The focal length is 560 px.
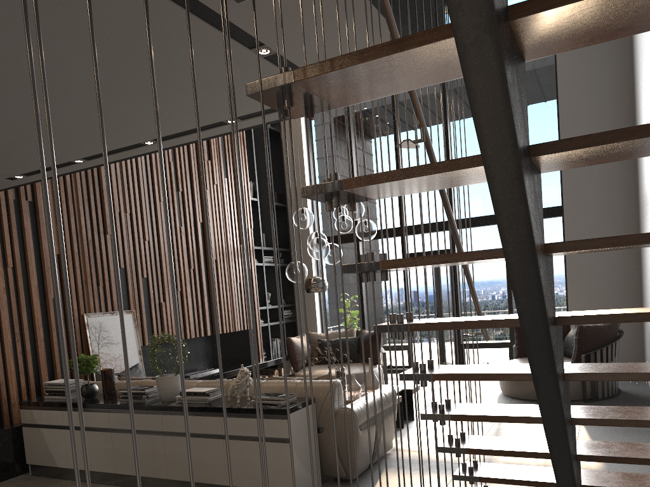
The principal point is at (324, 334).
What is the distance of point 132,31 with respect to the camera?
2.39m

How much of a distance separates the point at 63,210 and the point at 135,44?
3865mm

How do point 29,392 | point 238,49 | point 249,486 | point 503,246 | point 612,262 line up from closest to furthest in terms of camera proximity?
point 503,246 → point 238,49 → point 249,486 → point 29,392 → point 612,262

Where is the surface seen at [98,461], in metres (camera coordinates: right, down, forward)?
(-1.91, 1.08, 4.70)

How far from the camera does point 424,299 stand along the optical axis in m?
27.5

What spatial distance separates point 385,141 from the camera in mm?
9642

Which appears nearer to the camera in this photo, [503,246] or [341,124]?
[503,246]

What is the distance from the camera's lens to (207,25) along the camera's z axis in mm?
2387

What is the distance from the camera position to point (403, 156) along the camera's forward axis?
9.52m

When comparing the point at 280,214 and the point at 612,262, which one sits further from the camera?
the point at 280,214

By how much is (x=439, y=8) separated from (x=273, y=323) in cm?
704

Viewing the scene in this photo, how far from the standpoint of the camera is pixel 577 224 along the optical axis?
322 inches

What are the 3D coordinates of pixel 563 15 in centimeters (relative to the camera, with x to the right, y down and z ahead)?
(47, -62, 109)

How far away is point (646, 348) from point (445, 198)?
600 cm

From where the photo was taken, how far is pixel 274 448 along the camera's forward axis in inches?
152

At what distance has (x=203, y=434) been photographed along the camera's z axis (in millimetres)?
4145

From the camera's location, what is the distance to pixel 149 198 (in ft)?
23.0

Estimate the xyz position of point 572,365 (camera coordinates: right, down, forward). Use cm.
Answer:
(96, 12, 216)

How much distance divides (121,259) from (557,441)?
5.69 metres

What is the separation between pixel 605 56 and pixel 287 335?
668 cm

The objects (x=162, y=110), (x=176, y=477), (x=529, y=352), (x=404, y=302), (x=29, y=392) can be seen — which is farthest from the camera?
(x=404, y=302)

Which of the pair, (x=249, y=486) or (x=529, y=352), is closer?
(x=529, y=352)

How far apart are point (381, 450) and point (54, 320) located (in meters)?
3.60
